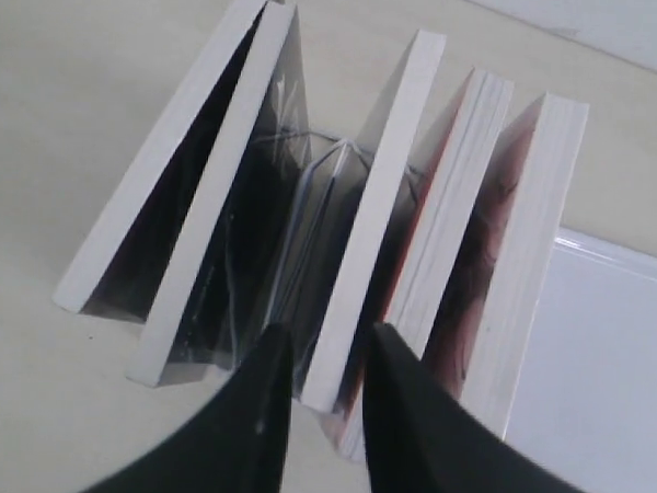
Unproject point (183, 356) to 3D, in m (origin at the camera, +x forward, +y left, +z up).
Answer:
(0.193, 0.051, -0.038)

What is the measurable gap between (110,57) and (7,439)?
0.282 metres

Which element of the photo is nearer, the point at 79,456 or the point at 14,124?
the point at 79,456

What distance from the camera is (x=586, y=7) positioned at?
1.336 feet

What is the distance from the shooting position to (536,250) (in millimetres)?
186

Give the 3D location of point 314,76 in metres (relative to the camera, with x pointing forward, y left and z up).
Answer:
(0.427, 0.011, 0.136)

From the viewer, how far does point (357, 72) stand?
1.408ft

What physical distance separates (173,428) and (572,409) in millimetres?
269

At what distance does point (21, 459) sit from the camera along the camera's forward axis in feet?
1.174

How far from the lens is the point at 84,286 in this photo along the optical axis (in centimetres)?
17.4

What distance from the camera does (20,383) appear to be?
1.205 feet

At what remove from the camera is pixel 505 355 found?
17.9 cm

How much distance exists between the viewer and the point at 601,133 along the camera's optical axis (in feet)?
1.402

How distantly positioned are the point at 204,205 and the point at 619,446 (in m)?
0.341

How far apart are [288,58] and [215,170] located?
2.37 inches

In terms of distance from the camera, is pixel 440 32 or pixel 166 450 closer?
pixel 166 450

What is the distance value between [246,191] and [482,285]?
0.097 meters

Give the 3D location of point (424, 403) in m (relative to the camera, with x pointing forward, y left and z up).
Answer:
(0.086, -0.015, -0.024)

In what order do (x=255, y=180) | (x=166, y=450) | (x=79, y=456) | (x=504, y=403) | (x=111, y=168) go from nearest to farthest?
(x=166, y=450), (x=504, y=403), (x=255, y=180), (x=79, y=456), (x=111, y=168)

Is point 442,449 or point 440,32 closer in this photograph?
point 442,449

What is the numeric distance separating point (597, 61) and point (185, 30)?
33.8 centimetres

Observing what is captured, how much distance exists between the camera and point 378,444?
10.0 centimetres

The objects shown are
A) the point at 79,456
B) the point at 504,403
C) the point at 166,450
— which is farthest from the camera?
the point at 79,456
